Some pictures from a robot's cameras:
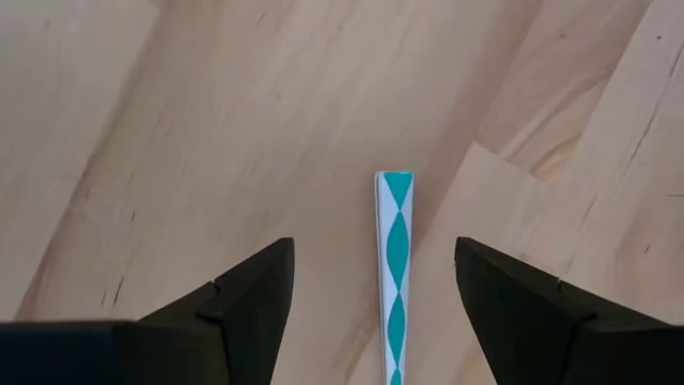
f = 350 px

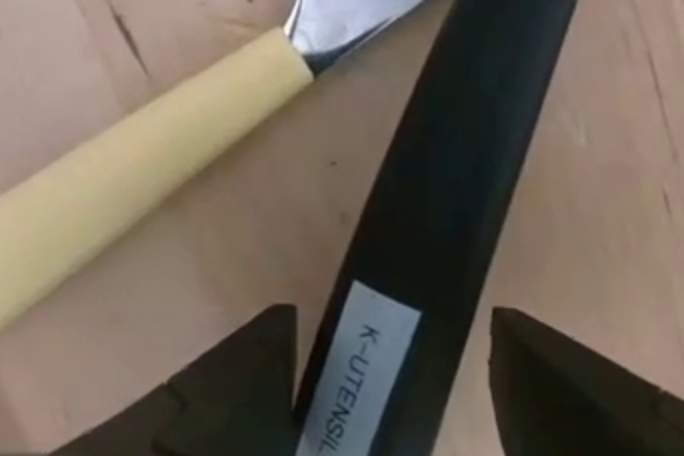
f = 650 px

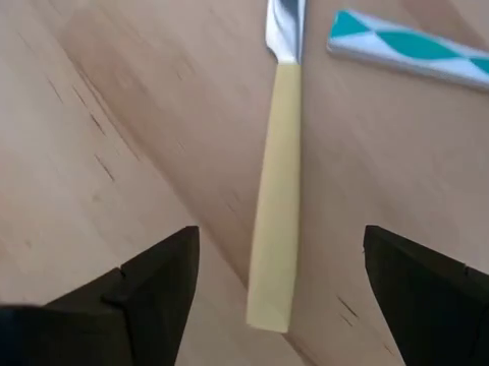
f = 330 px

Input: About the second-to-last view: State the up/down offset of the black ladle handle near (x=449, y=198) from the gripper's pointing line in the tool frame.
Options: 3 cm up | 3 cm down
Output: 3 cm up
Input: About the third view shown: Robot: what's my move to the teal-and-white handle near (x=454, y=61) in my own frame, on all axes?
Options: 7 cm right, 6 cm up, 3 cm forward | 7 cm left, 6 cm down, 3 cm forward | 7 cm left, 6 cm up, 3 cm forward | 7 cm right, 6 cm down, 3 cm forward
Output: 7 cm right, 6 cm up, 3 cm forward
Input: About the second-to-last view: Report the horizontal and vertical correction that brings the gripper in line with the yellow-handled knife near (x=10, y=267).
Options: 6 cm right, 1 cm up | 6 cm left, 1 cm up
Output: 6 cm left, 1 cm up
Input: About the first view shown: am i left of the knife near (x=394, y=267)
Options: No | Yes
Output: Yes
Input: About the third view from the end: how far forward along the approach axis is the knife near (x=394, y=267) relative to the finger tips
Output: 3 cm
